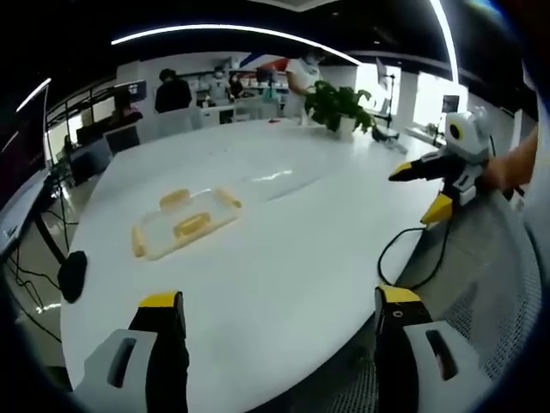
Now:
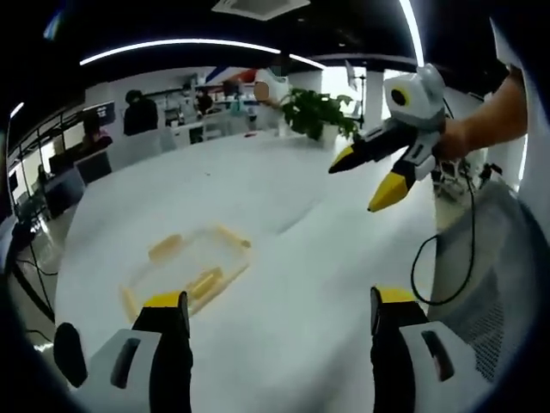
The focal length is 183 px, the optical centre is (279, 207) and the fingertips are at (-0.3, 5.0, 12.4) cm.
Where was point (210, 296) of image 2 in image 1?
[198, 235]
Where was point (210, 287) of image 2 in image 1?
[198, 227]
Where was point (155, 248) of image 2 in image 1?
[165, 198]
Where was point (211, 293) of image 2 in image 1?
[199, 233]
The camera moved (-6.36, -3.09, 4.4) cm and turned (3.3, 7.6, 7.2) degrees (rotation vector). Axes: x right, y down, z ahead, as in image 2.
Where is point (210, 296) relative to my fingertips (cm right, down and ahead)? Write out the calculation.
In image 1: (198, 235)
Lens distortion: large, but it has little effect on this depth
Corrected for the turn = (198, 235) rotated by (-3.3, -7.6, -7.2) degrees = (171, 261)
Parallax in x = 171 - 210 = -39 px
Pixels from centre = 171 - 279 = -108 px
Depth = (focal length · move right - pixels from centre · move ahead) / parallax = (183 · (-6.36) - (-108) · 4.4) / (-39) = (-1163.88 - (-475.2)) / (-39) = -688.68 / (-39) = 17.7 cm
Right of the camera ≈ -7.7 cm
Down from the camera ≈ 10.0 cm
Offset = (right, down, depth) - fingertips = (-7.7, 10.0, 17.7) - (-0.3, 5.0, 12.4) = (-7.4, 5.0, 5.3) cm
Between the fingers? no
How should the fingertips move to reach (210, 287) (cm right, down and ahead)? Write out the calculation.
In image 1: (198, 227)
Lens distortion: large, but it has little effect on this depth
Corrected for the turn = (198, 227) rotated by (-3.3, -7.6, -7.2) degrees = (170, 252)
Parallax in x = 170 - 210 = -40 px
Pixels from centre = 170 - 279 = -109 px
Depth = (focal length · move right - pixels from centre · move ahead) / parallax = (183 · (-6.36) - (-109) · 4.4) / (-40) = (-1163.88 - (-479.6)) / (-40) = -684.28 / (-40) = 17.1 cm
Right of the camera ≈ -7.4 cm
Down from the camera ≈ 8.6 cm
Offset = (right, down, depth) - fingertips = (-7.4, 8.6, 17.1) - (-0.3, 5.0, 12.4) = (-7.1, 3.6, 4.7) cm
Between the fingers? no
